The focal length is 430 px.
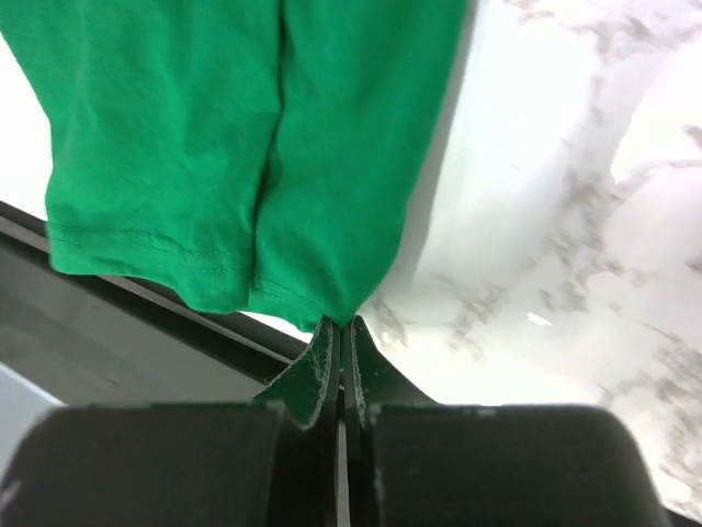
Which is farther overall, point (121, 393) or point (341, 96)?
point (121, 393)

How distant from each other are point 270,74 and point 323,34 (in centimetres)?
2.0

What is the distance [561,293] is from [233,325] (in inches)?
5.52

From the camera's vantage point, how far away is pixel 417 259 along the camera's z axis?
143mm

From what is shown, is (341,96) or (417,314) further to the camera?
(417,314)

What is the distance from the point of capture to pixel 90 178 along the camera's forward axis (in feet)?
0.531

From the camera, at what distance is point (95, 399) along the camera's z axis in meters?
0.278

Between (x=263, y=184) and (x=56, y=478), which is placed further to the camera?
(x=263, y=184)

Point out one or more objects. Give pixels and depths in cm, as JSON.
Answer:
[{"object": "green t-shirt", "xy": [221, 143], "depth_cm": 13.6}]

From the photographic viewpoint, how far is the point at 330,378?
3.51 inches

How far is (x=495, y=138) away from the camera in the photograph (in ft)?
0.384

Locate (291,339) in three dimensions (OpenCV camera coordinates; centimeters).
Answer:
(-2.5, 3.3, 18.7)

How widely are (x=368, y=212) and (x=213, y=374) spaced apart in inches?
5.42

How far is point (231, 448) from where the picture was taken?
32mm

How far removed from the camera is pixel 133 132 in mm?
150

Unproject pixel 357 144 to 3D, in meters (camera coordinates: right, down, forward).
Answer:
(0.002, -0.034, 0.121)

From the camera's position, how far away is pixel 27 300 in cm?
26.8

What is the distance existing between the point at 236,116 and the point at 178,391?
16.5cm
